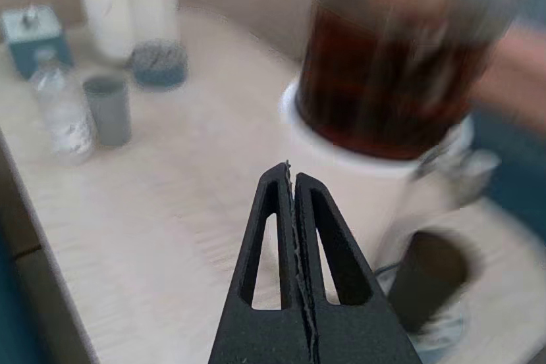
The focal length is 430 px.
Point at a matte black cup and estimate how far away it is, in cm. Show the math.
Location: (435, 268)
Opposite edges: (402, 259), (446, 301)
Size in the image = √((446 - 402)² + (301 - 259)²) = 61 px
Physical size ≈ 5.9 cm
Distance from the camera = focal length · physical size / size in the image = 430 · 5.9 / 61 = 41.6 cm
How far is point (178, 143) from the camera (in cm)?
81.1
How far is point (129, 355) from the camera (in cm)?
51.0
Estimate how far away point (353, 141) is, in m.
0.433
